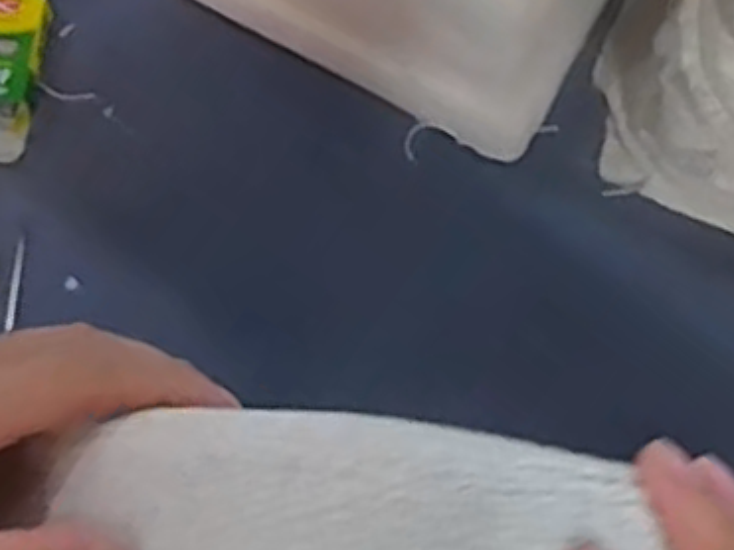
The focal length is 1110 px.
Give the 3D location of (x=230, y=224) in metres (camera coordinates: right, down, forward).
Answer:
(-0.117, -0.044, 0.939)

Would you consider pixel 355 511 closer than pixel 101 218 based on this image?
Yes

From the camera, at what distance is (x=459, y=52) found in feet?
2.639

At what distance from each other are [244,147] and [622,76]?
0.341 meters

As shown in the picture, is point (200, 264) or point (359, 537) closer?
point (359, 537)

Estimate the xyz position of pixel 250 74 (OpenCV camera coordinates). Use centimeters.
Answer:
(-10.4, -17.9, 97.5)

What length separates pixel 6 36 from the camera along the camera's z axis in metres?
0.957

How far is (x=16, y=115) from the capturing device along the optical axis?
94.8 cm

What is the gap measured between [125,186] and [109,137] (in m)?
0.052

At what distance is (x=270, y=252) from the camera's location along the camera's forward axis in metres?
0.940

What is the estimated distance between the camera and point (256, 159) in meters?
0.954

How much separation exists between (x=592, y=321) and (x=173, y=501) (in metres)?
0.692

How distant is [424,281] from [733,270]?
0.844 feet

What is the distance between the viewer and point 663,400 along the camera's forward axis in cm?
95.6

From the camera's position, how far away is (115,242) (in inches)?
36.14

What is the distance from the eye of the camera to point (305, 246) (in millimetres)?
945

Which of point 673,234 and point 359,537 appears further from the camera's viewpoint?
point 673,234

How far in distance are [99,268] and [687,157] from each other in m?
0.468

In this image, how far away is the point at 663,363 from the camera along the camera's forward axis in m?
0.958

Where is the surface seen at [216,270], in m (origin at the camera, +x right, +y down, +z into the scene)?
(-0.127, -0.005, 0.928)

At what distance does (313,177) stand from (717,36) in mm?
361
